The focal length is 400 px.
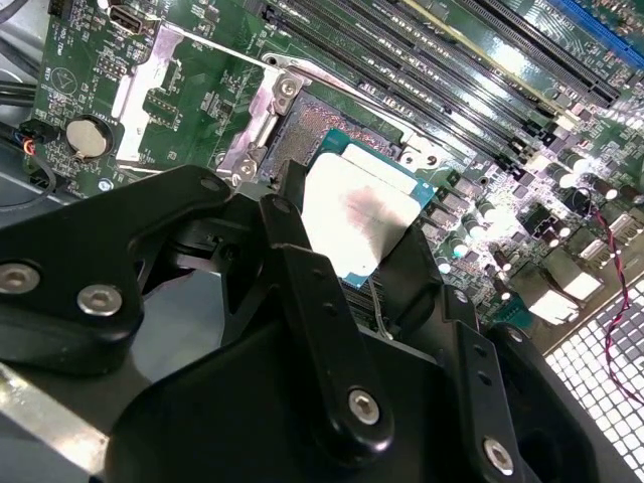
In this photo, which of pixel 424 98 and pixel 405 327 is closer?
pixel 405 327

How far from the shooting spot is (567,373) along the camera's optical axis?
0.21 m

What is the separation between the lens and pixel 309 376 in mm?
65

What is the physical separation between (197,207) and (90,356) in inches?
1.76

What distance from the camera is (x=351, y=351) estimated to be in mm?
70

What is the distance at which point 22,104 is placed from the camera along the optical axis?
20.9 centimetres

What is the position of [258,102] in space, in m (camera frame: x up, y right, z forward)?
(0.064, -0.029, 0.186)

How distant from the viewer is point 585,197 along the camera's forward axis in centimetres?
20.8

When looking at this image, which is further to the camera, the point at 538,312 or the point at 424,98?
the point at 538,312

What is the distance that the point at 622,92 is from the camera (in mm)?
191

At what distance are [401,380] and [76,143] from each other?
0.20 meters

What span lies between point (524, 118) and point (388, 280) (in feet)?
0.38

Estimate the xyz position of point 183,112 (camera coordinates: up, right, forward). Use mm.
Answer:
(64, -69, 201)

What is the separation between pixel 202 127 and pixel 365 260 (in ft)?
0.37

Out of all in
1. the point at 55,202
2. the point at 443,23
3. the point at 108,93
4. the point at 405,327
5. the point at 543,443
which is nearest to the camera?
the point at 543,443

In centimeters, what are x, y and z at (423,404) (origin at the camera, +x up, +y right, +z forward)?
(-3.2, 2.0, 7.7)

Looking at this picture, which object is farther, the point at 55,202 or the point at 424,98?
the point at 55,202

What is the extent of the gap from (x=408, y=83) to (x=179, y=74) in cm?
11.0

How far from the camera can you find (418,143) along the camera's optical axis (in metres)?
0.20

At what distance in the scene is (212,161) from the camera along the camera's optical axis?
214mm

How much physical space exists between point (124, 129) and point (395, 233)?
0.371 feet

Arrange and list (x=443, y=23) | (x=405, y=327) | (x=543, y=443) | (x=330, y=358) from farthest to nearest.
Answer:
1. (x=443, y=23)
2. (x=405, y=327)
3. (x=543, y=443)
4. (x=330, y=358)

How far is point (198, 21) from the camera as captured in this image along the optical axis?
17.9cm
